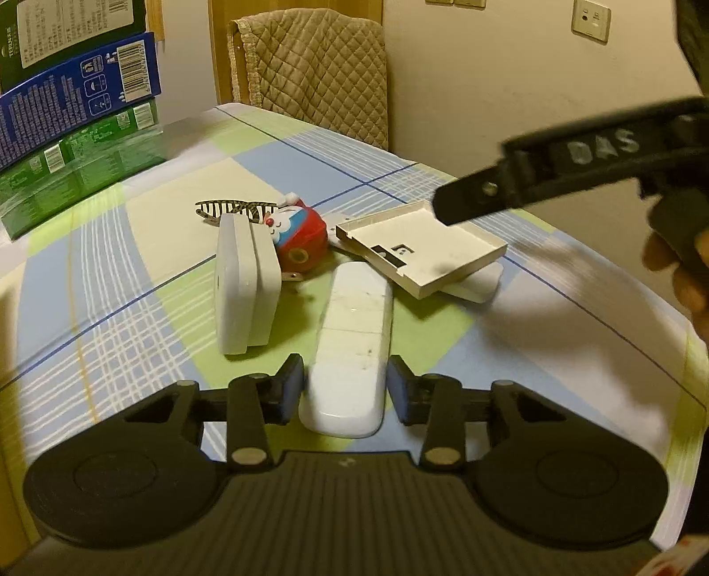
Question: the depth at the spot at (247, 324)? [centimetres]
Answer: About 15.9 cm

Question: is the spot at (256, 326) further away than 20 cm from cam
(Y/N)
Answer: N

Question: What depth does the camera see the spot at (337, 76) at? [centimetres]
Answer: About 66.5 cm

Question: Estimate depth: the spot at (97, 385). [centimetres]
Answer: About 15.7 cm

Question: Camera-to-spot at (336, 113) range? [centimetres]
Answer: About 71.3 cm

Question: How far apart are the spot at (336, 113) and the spot at (389, 48) in real space, point to point? [centimetres]
Answer: About 30.8 cm

Question: distance camera the spot at (362, 366)
[centimetres]
Answer: About 16.0 cm

